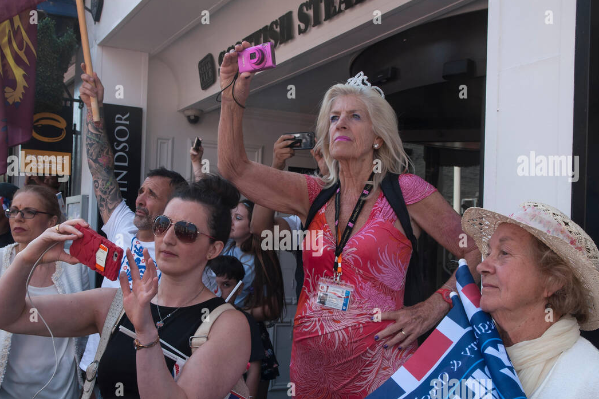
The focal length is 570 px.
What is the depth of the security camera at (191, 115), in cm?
672.3
